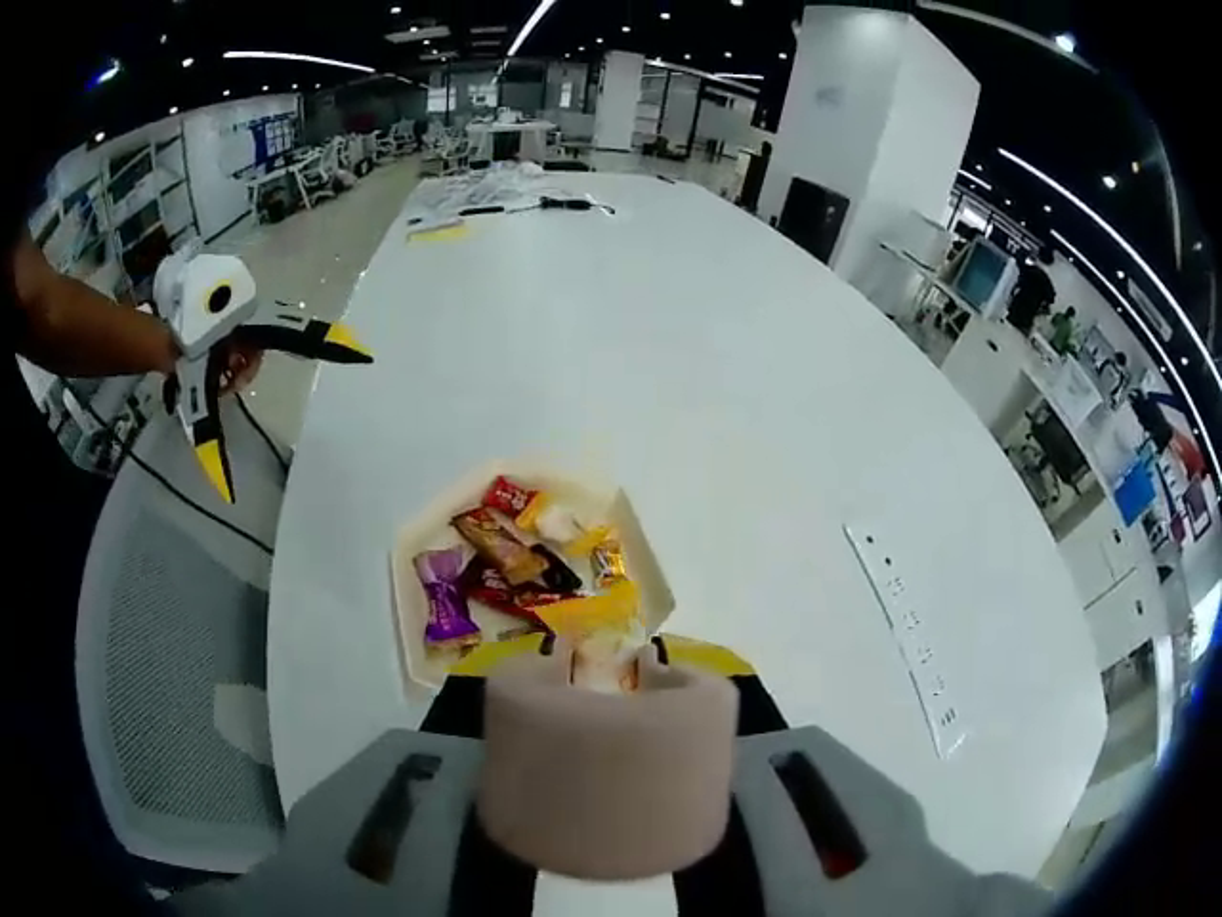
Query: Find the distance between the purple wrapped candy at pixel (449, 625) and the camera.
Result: About 260 mm
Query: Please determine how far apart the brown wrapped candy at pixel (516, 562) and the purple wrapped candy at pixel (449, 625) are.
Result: About 70 mm
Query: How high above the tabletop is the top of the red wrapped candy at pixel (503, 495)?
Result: About 21 mm
